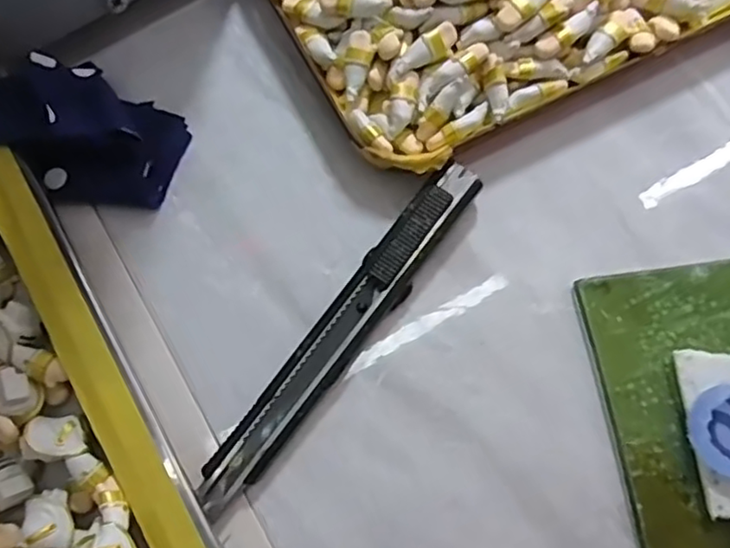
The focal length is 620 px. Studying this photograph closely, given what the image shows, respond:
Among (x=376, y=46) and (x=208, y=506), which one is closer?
(x=208, y=506)

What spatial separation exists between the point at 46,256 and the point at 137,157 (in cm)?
4.3

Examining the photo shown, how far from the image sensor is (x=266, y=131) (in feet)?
0.710

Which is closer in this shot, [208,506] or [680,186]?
[208,506]

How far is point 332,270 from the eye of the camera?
20.3 centimetres

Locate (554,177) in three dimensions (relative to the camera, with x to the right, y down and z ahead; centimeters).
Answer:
(6.2, -3.1, 21.2)

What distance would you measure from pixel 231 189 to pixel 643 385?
0.144 m

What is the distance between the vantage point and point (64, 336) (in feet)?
0.582

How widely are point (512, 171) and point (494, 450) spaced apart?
3.58 inches

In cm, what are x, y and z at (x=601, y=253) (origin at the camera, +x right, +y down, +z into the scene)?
(7.5, -0.6, 20.4)

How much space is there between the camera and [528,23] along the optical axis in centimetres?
20.3

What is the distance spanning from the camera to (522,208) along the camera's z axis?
0.209 meters

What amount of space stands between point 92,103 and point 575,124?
0.157 m

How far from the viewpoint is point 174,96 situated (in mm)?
217

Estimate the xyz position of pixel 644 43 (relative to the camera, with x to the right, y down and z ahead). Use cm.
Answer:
(8.7, -7.1, 20.8)

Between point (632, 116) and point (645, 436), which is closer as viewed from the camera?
point (645, 436)

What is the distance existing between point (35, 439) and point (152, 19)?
5.84 inches

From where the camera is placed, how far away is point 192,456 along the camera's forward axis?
179mm

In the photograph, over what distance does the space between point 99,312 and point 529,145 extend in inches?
5.80

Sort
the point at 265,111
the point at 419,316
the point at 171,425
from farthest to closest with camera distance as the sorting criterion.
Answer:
the point at 265,111 > the point at 419,316 > the point at 171,425

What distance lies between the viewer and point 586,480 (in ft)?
0.606

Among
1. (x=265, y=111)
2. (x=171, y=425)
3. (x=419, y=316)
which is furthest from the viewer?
(x=265, y=111)

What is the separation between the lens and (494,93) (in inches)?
7.98
